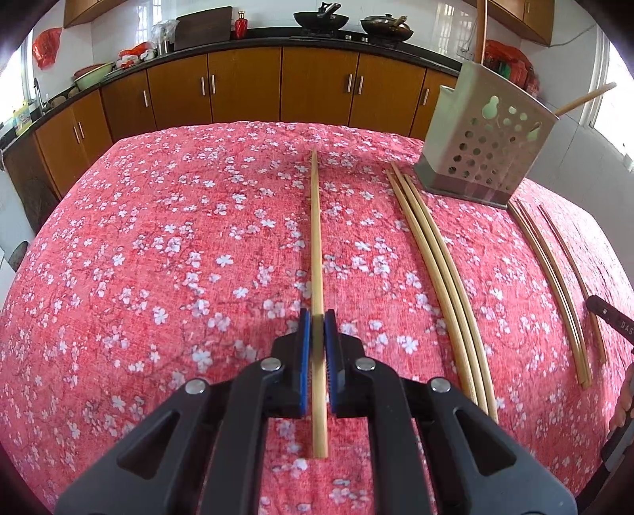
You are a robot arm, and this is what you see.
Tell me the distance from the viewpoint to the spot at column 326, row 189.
Looks like 213 mm.
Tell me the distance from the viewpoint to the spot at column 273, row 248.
Looks like 163 mm.
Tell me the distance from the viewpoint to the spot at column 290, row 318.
Looks like 133 mm.
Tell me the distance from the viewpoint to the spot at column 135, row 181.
Looks like 206 mm.
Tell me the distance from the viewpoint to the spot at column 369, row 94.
Looks like 1076 mm.
